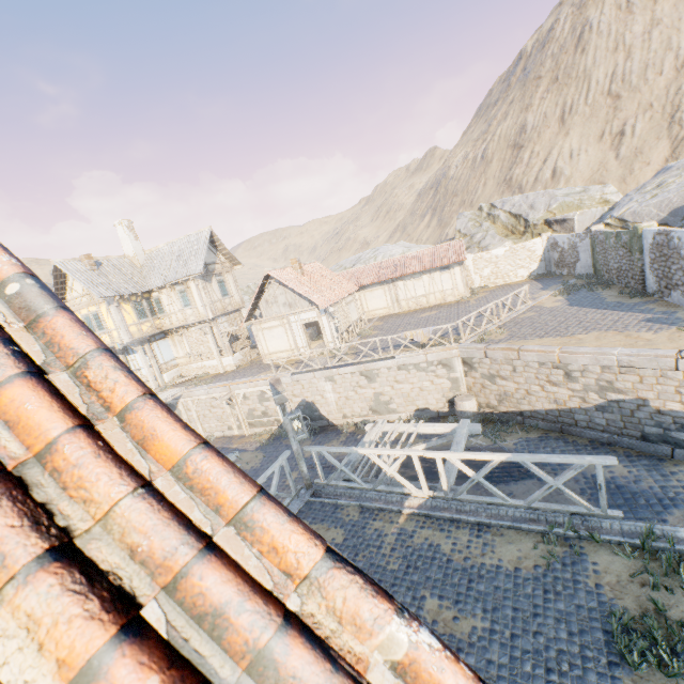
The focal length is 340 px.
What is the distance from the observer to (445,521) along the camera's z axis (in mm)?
6445

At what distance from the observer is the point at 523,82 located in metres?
67.6

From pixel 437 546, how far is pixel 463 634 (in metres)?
1.44

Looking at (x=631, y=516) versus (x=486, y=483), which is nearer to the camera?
(x=486, y=483)

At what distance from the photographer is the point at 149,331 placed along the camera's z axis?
78.8ft

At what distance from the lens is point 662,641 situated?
3.83 metres

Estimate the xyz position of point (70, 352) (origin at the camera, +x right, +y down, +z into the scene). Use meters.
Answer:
(-0.80, 0.03, 1.00)

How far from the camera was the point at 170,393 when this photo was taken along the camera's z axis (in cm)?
2167

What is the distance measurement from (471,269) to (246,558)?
3134 cm

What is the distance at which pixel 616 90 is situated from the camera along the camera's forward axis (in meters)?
46.9

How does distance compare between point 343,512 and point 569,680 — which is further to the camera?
point 343,512

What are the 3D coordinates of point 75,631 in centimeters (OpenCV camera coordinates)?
(-45, 49, 57)

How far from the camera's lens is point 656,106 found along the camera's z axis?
4112 cm

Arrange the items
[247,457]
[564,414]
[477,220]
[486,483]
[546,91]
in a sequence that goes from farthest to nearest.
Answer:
[546,91], [477,220], [247,457], [564,414], [486,483]

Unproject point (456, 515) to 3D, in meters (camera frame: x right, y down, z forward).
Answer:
(2.14, 3.24, 6.38)

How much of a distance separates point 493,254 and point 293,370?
2006cm

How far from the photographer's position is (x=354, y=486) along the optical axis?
25.7 feet

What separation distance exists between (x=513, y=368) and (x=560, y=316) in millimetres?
4692

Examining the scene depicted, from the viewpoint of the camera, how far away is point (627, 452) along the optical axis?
11.4 metres

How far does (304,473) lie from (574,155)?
57.1m

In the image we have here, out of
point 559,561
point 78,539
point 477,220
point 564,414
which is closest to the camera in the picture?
point 78,539

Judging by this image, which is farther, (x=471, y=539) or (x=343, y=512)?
(x=343, y=512)

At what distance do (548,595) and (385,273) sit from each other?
25824 mm
